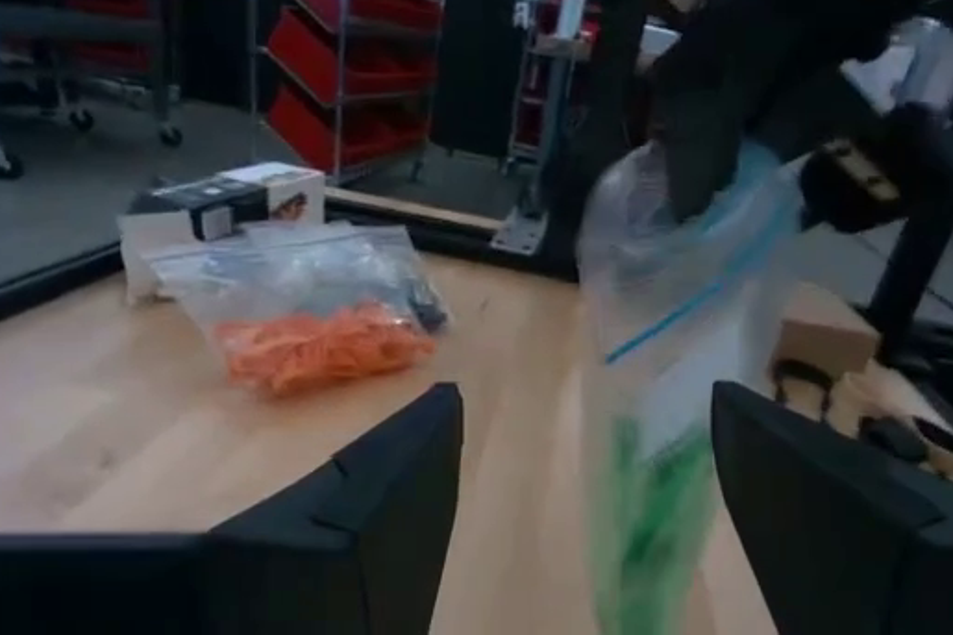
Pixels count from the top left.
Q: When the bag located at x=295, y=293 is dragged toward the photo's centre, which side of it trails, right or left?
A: left
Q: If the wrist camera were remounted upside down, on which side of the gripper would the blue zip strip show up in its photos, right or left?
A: left
